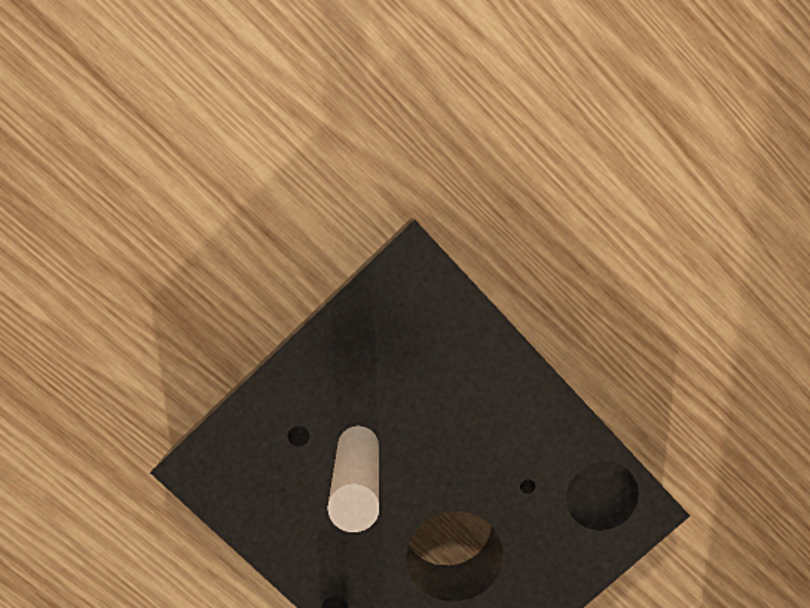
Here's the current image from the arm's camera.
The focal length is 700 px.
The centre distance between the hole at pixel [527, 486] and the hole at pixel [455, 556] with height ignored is 4.3 cm.
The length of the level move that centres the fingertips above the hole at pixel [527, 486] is 7.5 cm.
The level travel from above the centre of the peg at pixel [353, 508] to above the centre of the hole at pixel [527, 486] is 7.2 cm.
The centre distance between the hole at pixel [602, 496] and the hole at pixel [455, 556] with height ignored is 6.6 cm.
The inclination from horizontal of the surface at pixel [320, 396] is 0 degrees.
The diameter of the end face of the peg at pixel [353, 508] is 1.6 cm.
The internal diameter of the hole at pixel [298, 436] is 0.9 cm.
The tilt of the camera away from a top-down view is 8 degrees.
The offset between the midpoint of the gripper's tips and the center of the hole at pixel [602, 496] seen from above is 10.6 cm.
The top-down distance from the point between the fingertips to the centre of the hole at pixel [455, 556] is 6.9 cm.
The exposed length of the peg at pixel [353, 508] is 6.0 cm.
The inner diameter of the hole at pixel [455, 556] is 4.1 cm.
